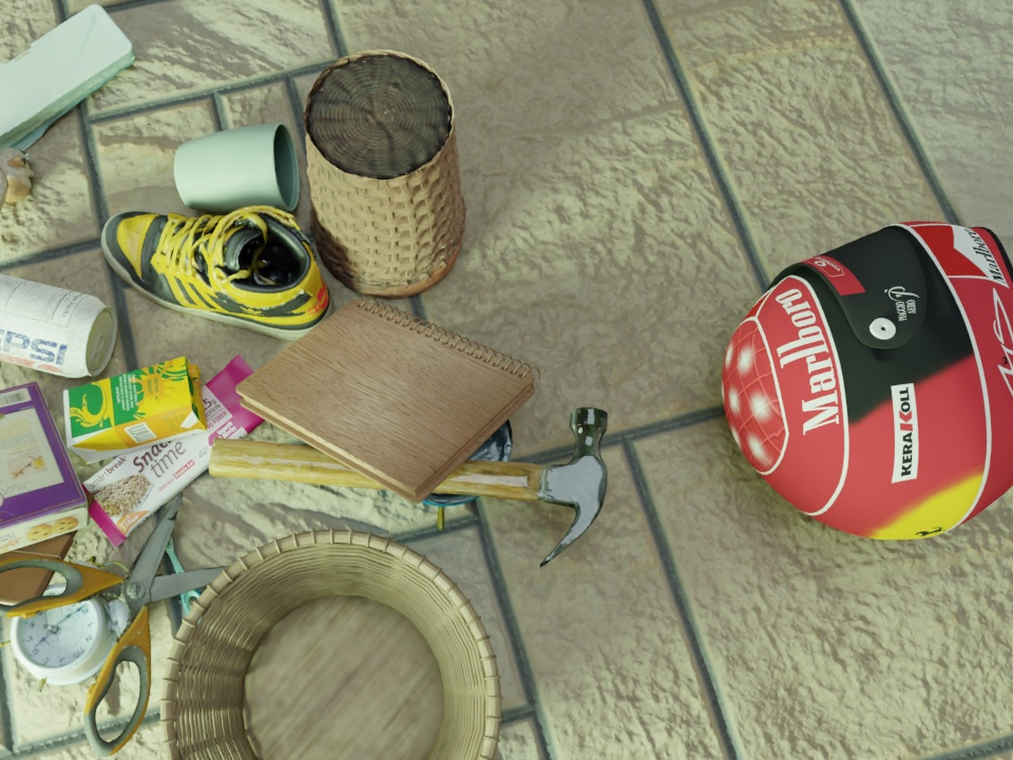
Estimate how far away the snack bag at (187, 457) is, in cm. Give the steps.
Opposite edges: (88, 511), (251, 371)
Actual size across the view ~ 19.6 cm
Apparent size = sqrt((251 - 88)**2 + (511 - 371)**2) = 215 px
Focal length ~ 970 px
Distance = focal length * actual size / apparent size = 970 * 19.6 / 215 = 88.4 cm
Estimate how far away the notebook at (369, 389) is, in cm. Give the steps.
Opposite edges: (237, 391), (535, 372)
Actual size across the view ~ 25.6 cm
Apparent size = sqrt((535 - 237)**2 + (391 - 372)**2) = 299 px
Distance = focal length * actual size / apparent size = 970 * 25.6 / 299 = 83.1 cm
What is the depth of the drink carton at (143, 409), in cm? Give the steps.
Opposite edges: (65, 430), (202, 391)
Actual size across the view ~ 12.8 cm
Apparent size = sqrt((202 - 65)**2 + (430 - 391)**2) = 142 px
Distance = focal length * actual size / apparent size = 970 * 12.8 / 142 = 87.4 cm
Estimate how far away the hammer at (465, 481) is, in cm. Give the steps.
Opposite edges: (209, 474), (603, 436)
Actual size across the view ~ 33.1 cm
Apparent size = sqrt((603 - 209)**2 + (474 - 436)**2) = 396 px
Distance = focal length * actual size / apparent size = 970 * 33.1 / 396 = 81.1 cm
